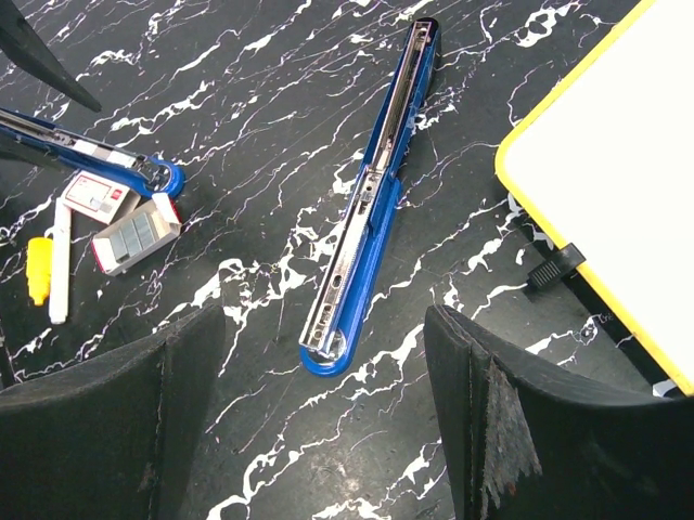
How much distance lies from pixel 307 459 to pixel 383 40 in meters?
0.35

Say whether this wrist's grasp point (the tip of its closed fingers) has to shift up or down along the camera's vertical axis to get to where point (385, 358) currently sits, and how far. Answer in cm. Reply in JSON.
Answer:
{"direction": "down", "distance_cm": 4.6}

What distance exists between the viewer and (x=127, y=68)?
1.483ft

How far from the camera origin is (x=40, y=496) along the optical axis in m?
0.06

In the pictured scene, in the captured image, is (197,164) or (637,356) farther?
(197,164)

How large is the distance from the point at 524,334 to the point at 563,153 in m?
0.11

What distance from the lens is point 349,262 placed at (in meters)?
0.29

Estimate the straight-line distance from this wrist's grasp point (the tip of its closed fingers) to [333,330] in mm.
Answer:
128

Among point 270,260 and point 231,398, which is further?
point 270,260

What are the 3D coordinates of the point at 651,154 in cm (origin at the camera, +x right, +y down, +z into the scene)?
(16.1, -5.8, 22.4)

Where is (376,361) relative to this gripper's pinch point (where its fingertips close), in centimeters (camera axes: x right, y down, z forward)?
(2.8, 4.9, 13.7)

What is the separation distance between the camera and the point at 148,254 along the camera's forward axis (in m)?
0.36

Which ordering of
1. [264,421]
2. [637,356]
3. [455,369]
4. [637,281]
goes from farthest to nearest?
1. [264,421]
2. [637,356]
3. [637,281]
4. [455,369]

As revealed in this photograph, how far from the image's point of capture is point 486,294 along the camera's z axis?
0.28m

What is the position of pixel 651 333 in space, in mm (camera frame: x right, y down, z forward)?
(163, 37, 226)

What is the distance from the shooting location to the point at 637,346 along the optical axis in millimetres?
252

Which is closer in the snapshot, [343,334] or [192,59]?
[343,334]

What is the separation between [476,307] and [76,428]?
25.2cm

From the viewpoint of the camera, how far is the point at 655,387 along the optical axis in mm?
243

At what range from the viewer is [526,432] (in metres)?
0.07

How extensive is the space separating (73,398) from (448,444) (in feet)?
0.31

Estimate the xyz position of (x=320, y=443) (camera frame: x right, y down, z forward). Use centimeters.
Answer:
(-1.8, 11.8, 27.8)

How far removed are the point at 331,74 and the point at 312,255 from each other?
17.2 centimetres

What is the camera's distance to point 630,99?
22.9 cm

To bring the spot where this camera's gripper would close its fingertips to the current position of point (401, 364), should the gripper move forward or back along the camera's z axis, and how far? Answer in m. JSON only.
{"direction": "forward", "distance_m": 0.133}

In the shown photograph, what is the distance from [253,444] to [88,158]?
0.984 ft

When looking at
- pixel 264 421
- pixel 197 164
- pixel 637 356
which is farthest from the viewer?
pixel 197 164
